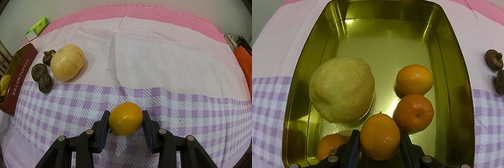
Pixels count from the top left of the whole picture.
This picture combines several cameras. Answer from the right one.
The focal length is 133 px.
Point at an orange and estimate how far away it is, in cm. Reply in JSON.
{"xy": [380, 138], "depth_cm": 9.7}
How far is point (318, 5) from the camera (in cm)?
21.8
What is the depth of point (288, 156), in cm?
9.3
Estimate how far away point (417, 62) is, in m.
0.17
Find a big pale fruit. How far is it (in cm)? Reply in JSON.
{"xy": [342, 89], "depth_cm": 9.5}
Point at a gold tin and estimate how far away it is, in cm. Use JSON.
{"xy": [454, 44], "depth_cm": 12.7}
